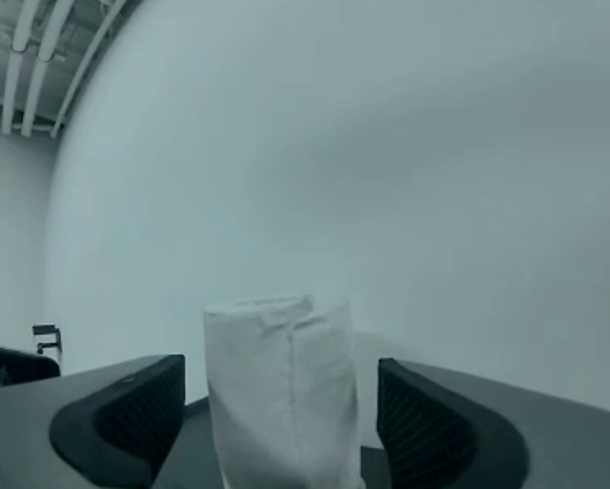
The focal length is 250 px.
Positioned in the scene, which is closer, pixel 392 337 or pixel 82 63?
pixel 392 337

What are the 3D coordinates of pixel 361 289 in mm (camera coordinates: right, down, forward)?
(37, 30, 161)

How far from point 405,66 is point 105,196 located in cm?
57.9

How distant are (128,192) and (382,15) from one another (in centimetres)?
43.5

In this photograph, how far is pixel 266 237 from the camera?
0.665ft

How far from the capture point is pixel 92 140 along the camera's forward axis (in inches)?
23.59

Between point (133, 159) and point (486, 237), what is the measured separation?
49.5 centimetres

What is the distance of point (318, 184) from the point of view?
0.183 meters

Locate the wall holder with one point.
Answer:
(189, 478)

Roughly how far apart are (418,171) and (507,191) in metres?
0.054

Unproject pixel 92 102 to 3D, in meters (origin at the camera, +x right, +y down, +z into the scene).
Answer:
(-0.917, -0.623, 0.760)

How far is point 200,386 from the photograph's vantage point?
228 mm

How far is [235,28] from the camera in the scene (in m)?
0.263

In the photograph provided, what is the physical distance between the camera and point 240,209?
220 millimetres

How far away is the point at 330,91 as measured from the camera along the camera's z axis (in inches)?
7.25

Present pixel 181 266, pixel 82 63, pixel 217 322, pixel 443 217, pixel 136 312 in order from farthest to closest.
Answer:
pixel 82 63
pixel 136 312
pixel 181 266
pixel 443 217
pixel 217 322

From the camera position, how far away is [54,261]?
2.673ft

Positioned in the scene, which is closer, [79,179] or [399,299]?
[399,299]
